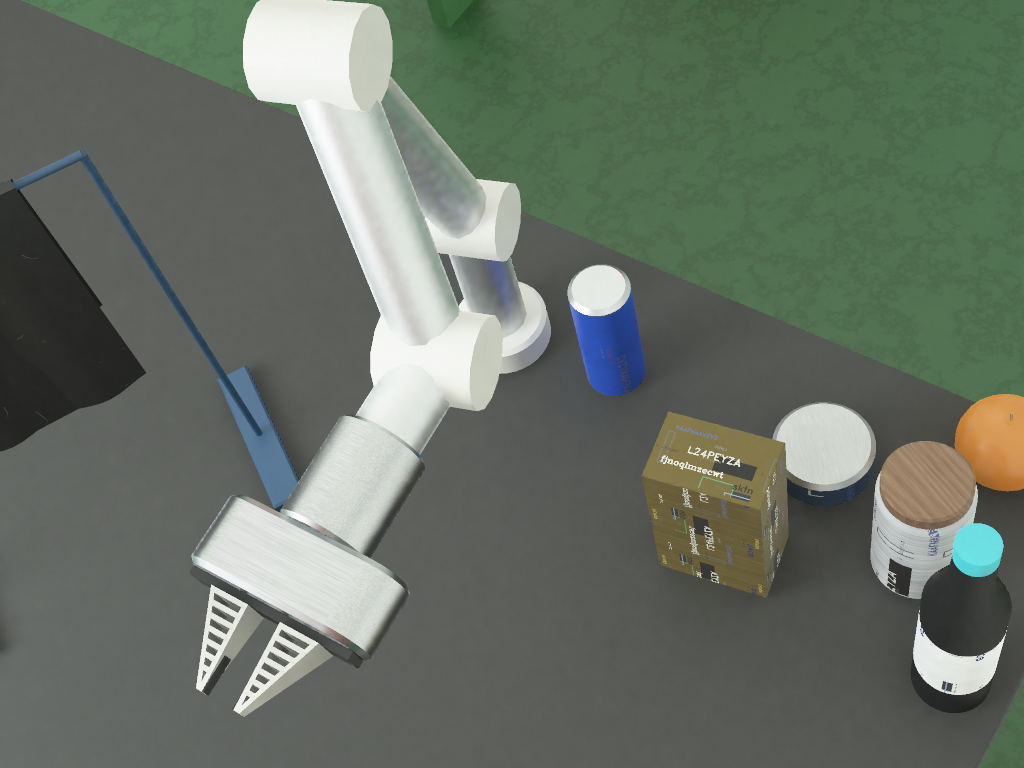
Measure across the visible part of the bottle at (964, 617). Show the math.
Physical size ~ 5.8 cm
Edge pixels: (919, 609), (1007, 626)
Size in pixels = sqrt((1007 - 919)**2 + (626 - 609)**2) = 90 px
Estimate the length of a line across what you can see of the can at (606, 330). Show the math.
Physical size ~ 5.2 cm
Edge pixels: (577, 336), (637, 324)
Size in pixels = sqrt((637 - 577)**2 + (336 - 324)**2) = 61 px
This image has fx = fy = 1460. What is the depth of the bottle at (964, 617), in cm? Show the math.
Distance = focal length * physical size / size in pixels = 1460 * 5.8 / 90 = 94.1 cm
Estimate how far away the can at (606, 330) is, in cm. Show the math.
Distance = focal length * physical size / size in pixels = 1460 * 5.2 / 61 = 124.5 cm
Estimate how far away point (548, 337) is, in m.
1.34
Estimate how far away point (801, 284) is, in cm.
206.3
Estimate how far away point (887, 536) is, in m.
1.09
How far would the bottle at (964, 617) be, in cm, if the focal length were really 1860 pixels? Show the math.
Distance = focal length * physical size / size in pixels = 1860 * 5.8 / 90 = 119.9 cm
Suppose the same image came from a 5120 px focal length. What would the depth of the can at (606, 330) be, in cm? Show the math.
Distance = focal length * physical size / size in pixels = 5120 * 5.2 / 61 = 436.5 cm
